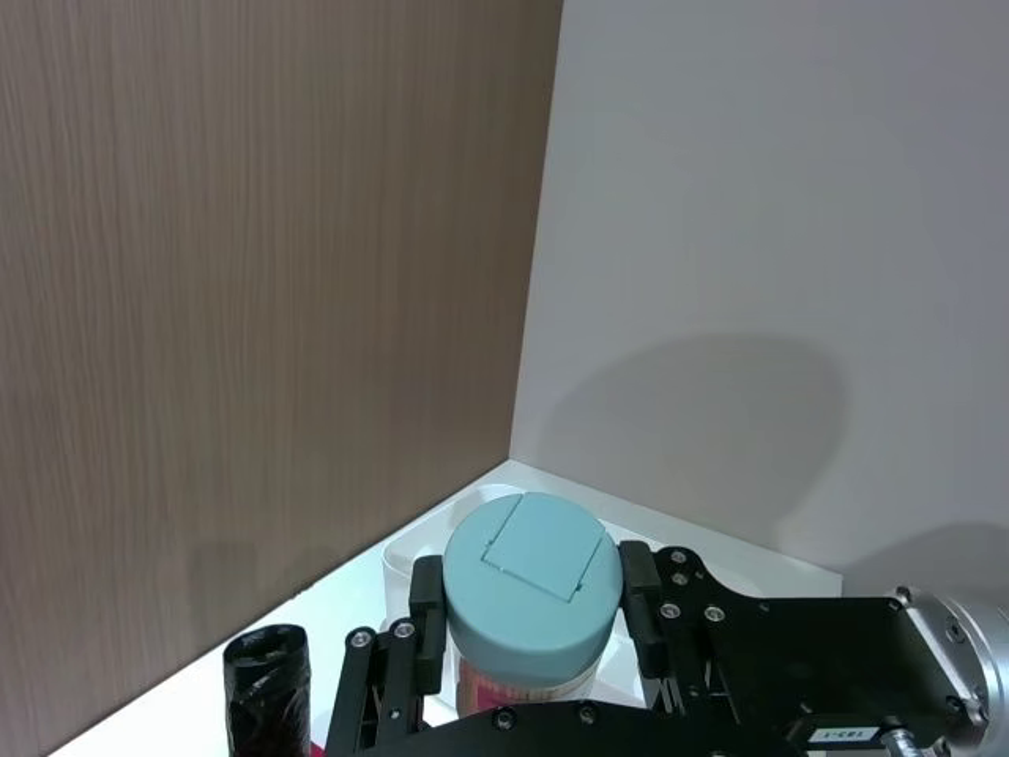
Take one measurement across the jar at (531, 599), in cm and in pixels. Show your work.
Real span ≈ 4.6 cm
Edges: (448, 609), (620, 590)
Span in the image = √((620 − 448)² + (609 − 590)²) = 173 px
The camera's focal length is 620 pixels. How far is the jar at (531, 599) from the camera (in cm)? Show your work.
Depth = focal length × real span / span in the image = 620 × 4.6 / 173 = 16.5 cm
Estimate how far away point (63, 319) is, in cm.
38.2
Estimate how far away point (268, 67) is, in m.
0.458
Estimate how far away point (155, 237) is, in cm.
41.8
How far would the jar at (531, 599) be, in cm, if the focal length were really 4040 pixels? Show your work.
Depth = focal length × real span / span in the image = 4040 × 4.6 / 173 = 107.4 cm
